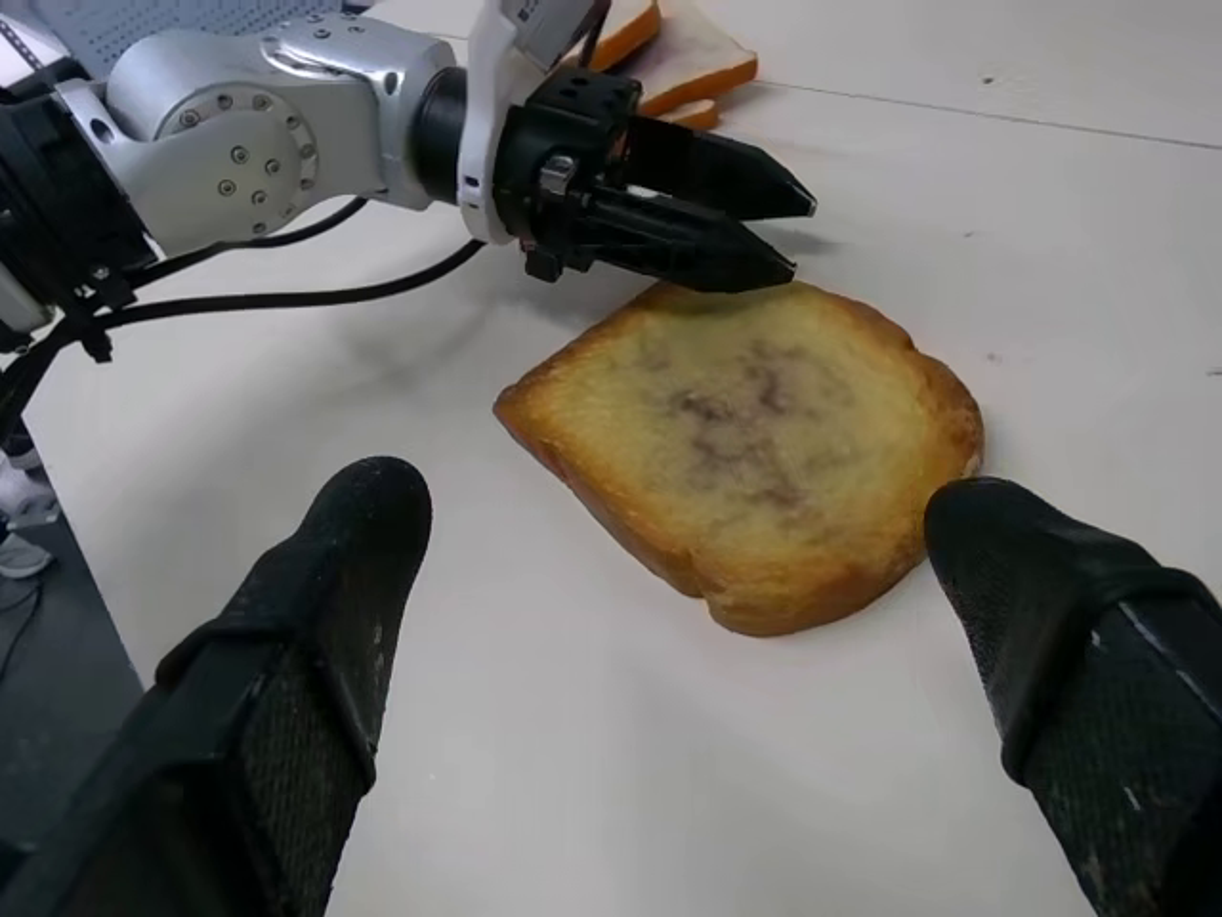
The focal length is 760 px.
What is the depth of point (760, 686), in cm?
20.5
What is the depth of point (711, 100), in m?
0.38
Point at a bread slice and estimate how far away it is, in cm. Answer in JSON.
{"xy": [760, 440], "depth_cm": 23.3}
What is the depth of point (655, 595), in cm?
23.3
